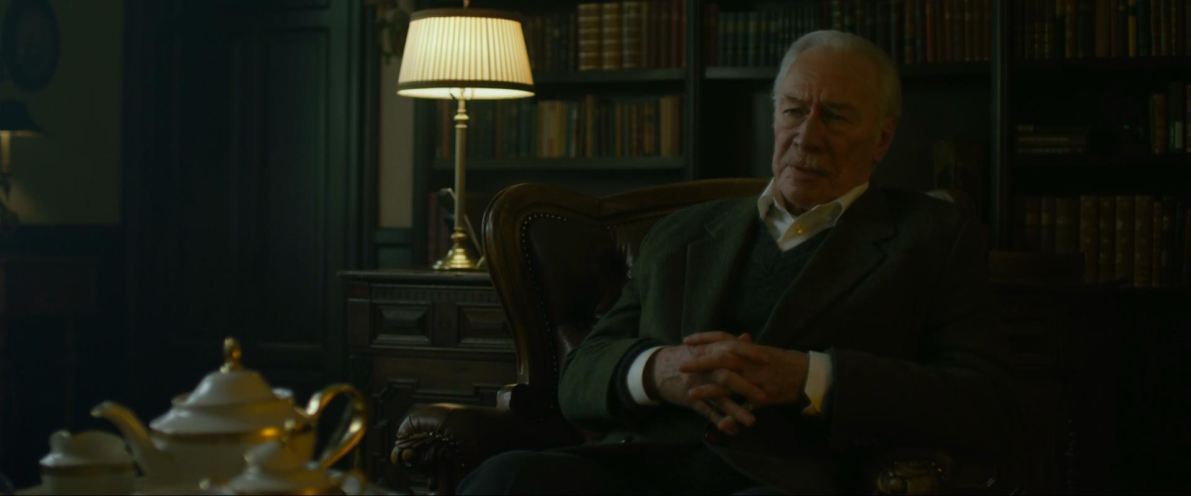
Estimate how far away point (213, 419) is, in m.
1.181
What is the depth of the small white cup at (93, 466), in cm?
120.3
